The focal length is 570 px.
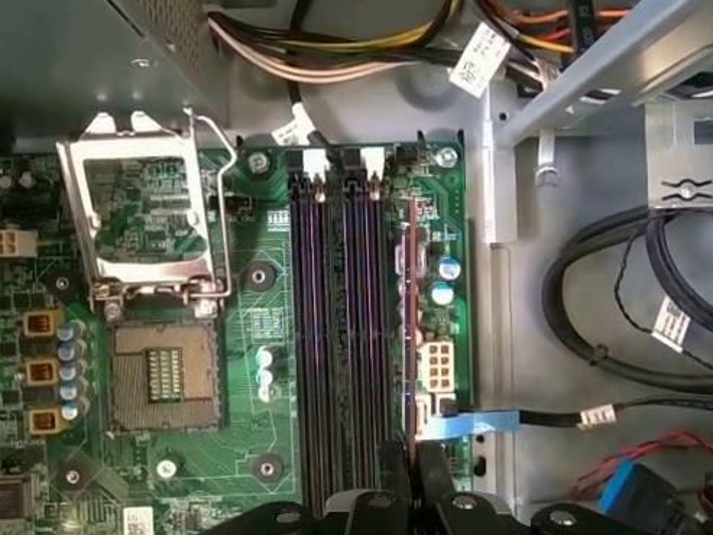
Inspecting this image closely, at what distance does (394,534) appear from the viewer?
0.332 ft

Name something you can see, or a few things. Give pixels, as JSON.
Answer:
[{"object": "ram", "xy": [411, 350]}, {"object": "blue-tabbed cable", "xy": [456, 427]}]

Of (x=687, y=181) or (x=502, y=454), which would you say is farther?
(x=502, y=454)

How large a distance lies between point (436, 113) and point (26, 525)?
0.23 m

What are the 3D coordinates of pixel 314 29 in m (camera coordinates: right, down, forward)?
(-0.017, -0.095, 0.231)

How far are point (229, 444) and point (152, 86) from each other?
0.13 meters

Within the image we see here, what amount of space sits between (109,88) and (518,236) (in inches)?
6.31

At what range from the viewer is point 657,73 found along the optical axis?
0.15m

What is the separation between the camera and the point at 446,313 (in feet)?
0.72

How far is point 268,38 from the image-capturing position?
0.700ft

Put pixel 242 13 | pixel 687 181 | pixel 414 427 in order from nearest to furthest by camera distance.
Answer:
pixel 687 181, pixel 414 427, pixel 242 13

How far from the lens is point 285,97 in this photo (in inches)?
9.00

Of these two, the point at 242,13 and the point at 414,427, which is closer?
the point at 414,427

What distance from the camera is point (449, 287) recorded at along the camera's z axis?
0.21 meters

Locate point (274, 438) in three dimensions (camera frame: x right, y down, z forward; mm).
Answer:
(-32, 67, 222)

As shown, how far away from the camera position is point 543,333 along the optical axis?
9.34 inches

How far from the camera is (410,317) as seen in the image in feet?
0.71

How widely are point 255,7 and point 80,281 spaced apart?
0.417ft
